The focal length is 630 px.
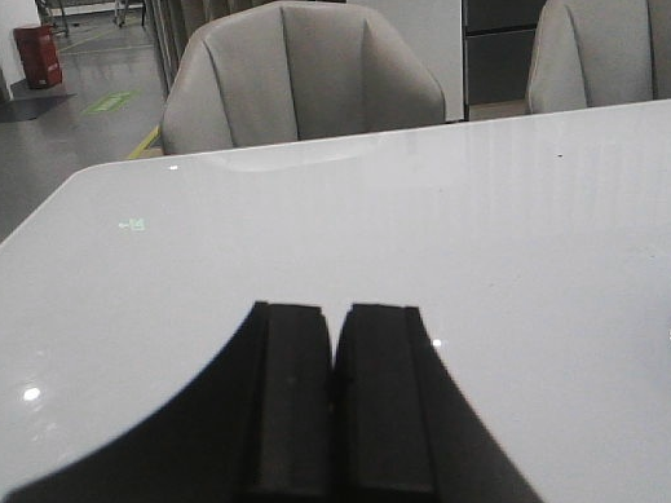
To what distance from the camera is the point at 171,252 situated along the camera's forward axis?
61.0 centimetres

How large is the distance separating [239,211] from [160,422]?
2.014 ft

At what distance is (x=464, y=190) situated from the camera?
669mm

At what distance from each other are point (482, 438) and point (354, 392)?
0.69 inches

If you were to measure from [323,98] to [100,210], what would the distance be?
0.541m

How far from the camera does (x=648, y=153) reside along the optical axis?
0.712 metres

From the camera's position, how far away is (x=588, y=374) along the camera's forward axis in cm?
39.0

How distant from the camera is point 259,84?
1137 mm

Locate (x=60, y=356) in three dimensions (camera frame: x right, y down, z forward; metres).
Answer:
(-0.200, 0.075, 0.471)

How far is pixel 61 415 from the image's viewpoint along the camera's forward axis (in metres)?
0.409

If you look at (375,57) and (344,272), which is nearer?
(344,272)

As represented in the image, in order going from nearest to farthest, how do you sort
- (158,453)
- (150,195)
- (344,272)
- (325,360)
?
(158,453) → (325,360) → (344,272) → (150,195)

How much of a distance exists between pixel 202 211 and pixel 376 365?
2.044ft

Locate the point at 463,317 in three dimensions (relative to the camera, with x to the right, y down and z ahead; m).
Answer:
(0.091, 0.047, 0.458)

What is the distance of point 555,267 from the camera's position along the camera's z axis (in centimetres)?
50.9

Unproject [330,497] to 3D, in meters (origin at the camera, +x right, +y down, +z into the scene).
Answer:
(-0.001, 0.028, 0.074)

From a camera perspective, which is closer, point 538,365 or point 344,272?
point 538,365

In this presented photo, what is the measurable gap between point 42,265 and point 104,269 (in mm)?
72

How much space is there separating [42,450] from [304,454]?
35.9 centimetres

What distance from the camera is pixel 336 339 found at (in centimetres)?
45.1

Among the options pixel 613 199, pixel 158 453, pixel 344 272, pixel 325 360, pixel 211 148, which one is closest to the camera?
pixel 158 453

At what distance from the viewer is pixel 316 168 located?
784 millimetres

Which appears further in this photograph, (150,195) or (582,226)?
(150,195)
